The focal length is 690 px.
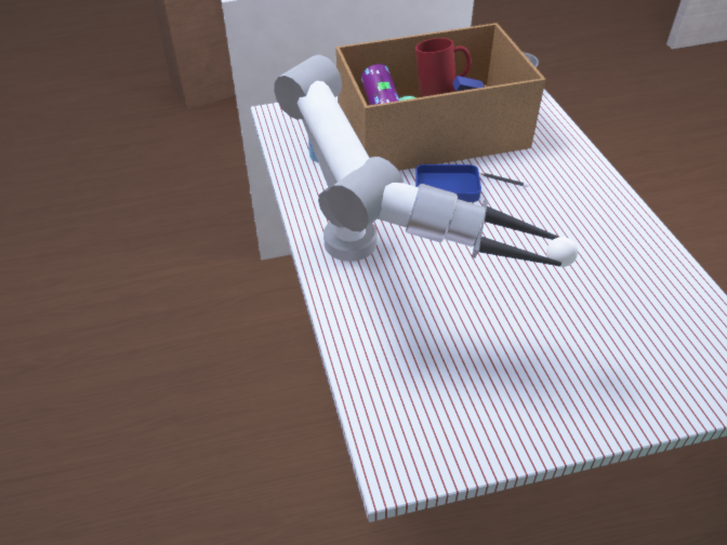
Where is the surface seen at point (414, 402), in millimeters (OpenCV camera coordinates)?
(80, 204, 1084)

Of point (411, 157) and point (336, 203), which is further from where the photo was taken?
point (411, 157)

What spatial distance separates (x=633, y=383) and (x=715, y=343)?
0.173m

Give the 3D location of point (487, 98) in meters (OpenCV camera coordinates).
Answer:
(0.252, -0.355, 1.424)

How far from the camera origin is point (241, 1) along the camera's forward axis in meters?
1.855

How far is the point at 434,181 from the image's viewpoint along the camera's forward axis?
1.466 meters

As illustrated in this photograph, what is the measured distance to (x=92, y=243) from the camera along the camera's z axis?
2612 mm

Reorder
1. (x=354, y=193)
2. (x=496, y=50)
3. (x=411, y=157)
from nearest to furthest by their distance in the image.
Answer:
(x=354, y=193) < (x=411, y=157) < (x=496, y=50)

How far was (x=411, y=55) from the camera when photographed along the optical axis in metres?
1.598

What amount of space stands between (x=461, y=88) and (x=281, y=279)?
1190 millimetres

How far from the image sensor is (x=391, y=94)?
1.461 meters

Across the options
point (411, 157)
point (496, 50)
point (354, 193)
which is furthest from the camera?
point (496, 50)

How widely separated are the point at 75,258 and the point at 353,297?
1.704 meters

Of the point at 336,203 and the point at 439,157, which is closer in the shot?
the point at 336,203

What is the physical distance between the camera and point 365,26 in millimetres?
2009

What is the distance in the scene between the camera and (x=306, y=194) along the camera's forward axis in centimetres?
144.4

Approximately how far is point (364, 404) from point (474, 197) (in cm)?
53.9

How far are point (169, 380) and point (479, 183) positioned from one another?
49.24 inches

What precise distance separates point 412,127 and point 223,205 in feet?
4.921

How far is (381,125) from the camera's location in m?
1.403

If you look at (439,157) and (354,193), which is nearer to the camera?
(354,193)

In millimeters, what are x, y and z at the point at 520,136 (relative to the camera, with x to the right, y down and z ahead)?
(341, -295, 1519)

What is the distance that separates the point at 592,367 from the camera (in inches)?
44.63
